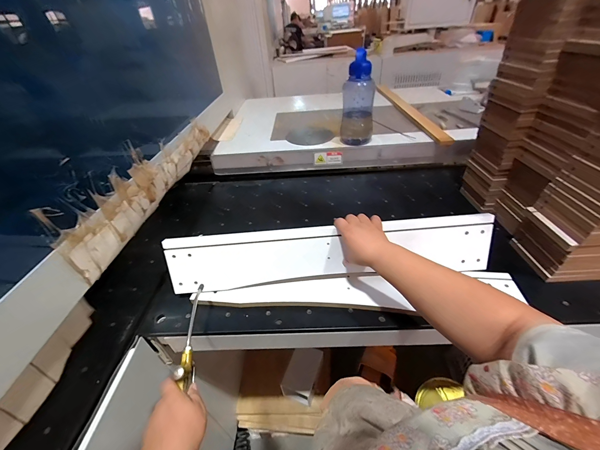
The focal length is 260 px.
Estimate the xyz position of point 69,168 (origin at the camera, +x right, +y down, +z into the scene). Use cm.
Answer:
(-33.3, -8.2, 37.4)

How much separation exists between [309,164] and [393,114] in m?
0.463

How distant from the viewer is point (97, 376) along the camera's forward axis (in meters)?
0.450

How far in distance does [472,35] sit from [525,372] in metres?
2.804

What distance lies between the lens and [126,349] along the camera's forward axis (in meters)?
0.495

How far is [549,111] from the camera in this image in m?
0.503

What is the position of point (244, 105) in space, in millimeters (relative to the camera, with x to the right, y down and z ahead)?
(-277, -603, 1301)

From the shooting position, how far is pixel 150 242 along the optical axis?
2.355 ft

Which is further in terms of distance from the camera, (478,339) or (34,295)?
(34,295)

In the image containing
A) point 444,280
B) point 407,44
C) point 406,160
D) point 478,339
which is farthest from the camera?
point 407,44

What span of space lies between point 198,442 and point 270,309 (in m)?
0.243

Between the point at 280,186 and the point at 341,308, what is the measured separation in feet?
1.690

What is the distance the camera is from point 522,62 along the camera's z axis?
0.514 m

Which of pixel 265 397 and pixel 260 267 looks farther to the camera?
pixel 265 397

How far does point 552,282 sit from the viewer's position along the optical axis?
1.773 ft

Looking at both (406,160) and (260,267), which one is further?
(406,160)

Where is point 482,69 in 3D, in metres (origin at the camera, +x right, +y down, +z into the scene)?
(0.799, -0.681, 1.133)

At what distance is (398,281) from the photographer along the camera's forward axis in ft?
1.332

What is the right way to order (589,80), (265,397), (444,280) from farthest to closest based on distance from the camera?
(265,397) → (589,80) → (444,280)

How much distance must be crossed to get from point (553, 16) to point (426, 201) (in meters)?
0.448

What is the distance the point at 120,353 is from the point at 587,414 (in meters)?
0.632

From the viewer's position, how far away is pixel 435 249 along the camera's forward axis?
54.0 cm

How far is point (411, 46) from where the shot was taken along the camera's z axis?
2.314m
